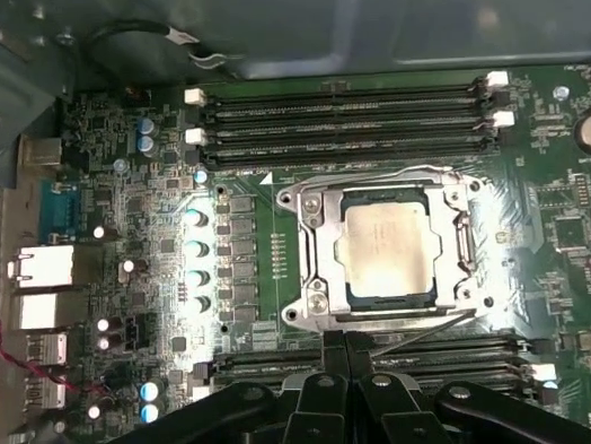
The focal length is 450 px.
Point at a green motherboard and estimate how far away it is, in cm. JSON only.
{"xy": [569, 232], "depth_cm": 22.0}
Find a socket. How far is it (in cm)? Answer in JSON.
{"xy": [387, 176], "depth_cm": 22.2}
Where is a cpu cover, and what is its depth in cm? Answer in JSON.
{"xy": [310, 244], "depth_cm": 21.4}
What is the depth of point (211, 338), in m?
0.210
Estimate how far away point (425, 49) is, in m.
0.218
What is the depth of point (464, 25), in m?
0.197
